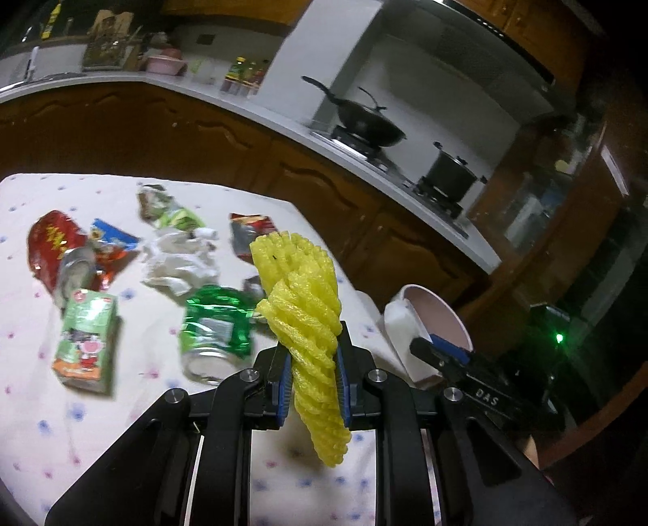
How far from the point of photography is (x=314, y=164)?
32.05 inches

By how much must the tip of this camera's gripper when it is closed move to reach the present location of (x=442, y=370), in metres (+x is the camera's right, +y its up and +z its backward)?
(0.115, -0.057, -0.056)

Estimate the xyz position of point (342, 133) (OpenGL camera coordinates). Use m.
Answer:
(0.126, 0.555, -0.936)

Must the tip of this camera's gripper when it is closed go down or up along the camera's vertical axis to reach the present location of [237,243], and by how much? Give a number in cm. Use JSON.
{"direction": "up", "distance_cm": 6.7}

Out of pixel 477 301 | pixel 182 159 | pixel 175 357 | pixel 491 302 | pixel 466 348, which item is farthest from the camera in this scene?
pixel 182 159

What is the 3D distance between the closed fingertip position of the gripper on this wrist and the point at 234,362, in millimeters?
92

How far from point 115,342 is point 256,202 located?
0.37 meters

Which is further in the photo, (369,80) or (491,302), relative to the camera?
(369,80)

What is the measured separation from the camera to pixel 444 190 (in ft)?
3.07

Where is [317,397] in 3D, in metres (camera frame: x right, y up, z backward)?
(0.002, -0.055, -0.096)

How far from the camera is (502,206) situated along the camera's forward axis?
941 millimetres

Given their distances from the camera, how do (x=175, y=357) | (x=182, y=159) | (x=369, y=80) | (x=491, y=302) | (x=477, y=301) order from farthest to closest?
(x=369, y=80) → (x=182, y=159) → (x=477, y=301) → (x=491, y=302) → (x=175, y=357)

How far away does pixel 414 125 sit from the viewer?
3.541 ft

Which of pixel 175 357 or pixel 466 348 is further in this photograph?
pixel 466 348

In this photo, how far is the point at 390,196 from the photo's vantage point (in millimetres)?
770

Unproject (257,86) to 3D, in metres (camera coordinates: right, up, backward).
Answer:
(-0.279, 0.921, -1.017)

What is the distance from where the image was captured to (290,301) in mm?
105

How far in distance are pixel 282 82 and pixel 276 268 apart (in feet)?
4.01

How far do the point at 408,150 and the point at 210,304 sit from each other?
4.225 feet

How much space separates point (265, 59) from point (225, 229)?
1368mm

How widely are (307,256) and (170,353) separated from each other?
174mm

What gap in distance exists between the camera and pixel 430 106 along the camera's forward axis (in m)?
1.00

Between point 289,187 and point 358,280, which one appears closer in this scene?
point 289,187

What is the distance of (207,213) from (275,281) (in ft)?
1.06

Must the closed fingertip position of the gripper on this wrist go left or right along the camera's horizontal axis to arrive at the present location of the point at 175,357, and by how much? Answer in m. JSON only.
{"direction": "left", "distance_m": 0.126}

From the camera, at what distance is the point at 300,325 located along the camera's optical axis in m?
0.10

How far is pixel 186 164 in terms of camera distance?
0.95 meters
